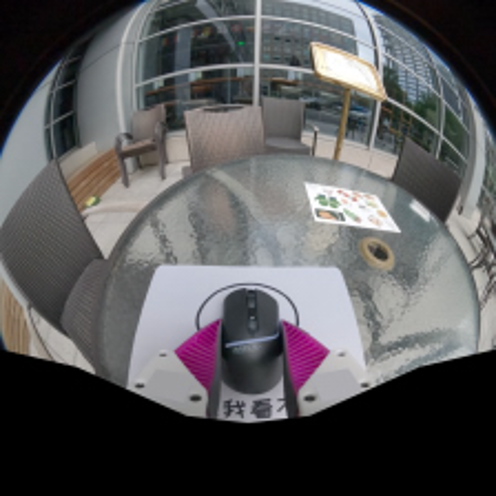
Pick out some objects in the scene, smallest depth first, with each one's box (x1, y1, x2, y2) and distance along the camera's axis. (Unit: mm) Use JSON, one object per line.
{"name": "white paper sheet", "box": [128, 266, 365, 383], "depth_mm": 232}
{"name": "sticker sheet", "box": [306, 184, 401, 232], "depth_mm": 379}
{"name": "brown wicker chair", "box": [184, 104, 266, 175], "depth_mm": 1032}
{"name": "brown wicker chair", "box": [261, 97, 319, 155], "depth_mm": 1928}
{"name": "brown wicker chair", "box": [115, 104, 168, 188], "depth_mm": 1986}

